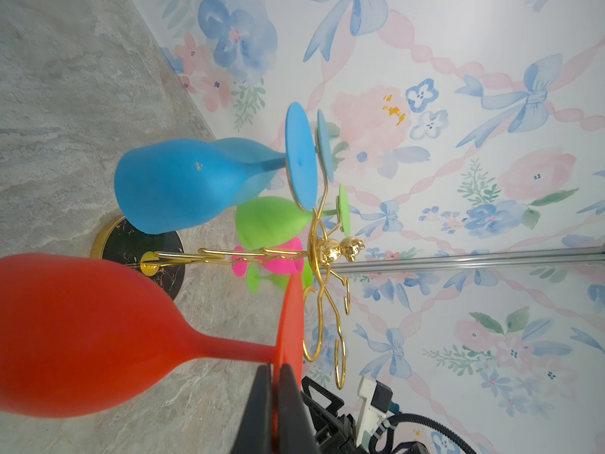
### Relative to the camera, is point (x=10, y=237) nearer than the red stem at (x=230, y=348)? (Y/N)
N

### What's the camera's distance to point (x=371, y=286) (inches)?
39.3 inches

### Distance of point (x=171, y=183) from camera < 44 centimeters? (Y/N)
Y

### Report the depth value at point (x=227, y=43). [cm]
48.5 centimeters

